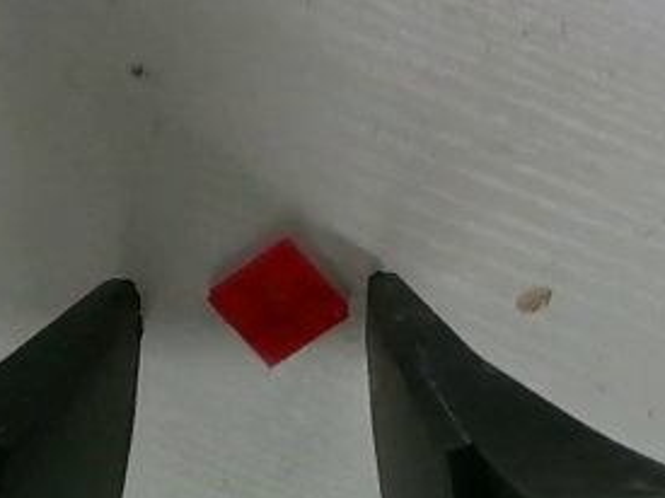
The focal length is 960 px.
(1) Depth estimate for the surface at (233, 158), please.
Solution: Roughly 5.6 in
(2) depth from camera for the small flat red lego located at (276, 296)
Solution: Roughly 6.0 in
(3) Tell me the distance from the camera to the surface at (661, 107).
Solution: Roughly 5.5 in
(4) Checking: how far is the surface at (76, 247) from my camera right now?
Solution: Roughly 5.8 in
